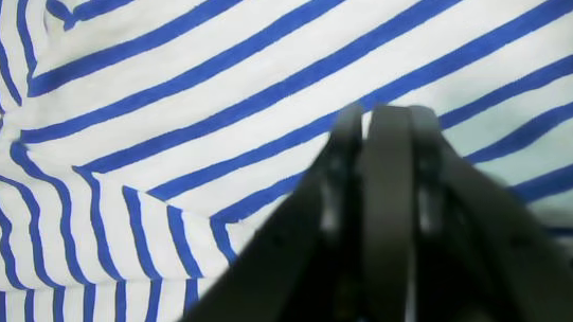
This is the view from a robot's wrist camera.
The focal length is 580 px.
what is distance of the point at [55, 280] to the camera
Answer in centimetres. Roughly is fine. 27 cm
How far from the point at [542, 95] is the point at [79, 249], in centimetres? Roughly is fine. 20 cm
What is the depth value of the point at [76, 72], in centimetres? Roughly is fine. 26 cm
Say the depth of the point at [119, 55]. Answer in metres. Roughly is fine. 0.25 m
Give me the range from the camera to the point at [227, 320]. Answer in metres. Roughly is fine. 0.07 m
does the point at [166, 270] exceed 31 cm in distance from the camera no
